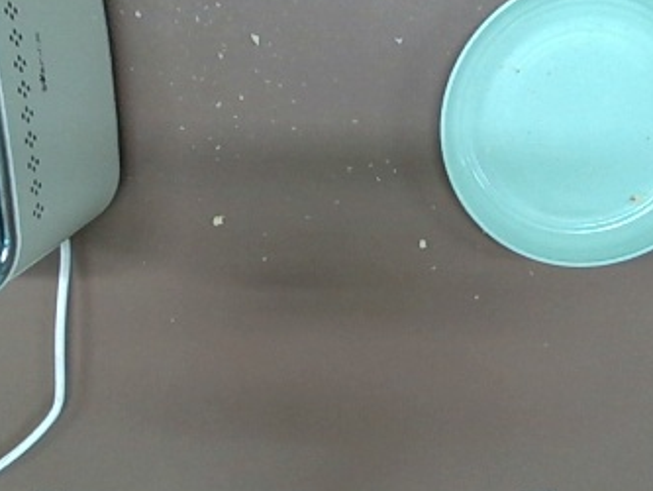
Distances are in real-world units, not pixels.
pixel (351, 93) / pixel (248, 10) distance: 90 millimeters
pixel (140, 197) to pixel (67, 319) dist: 119 millimeters
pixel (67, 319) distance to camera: 600 millimeters
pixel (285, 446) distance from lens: 623 millimeters
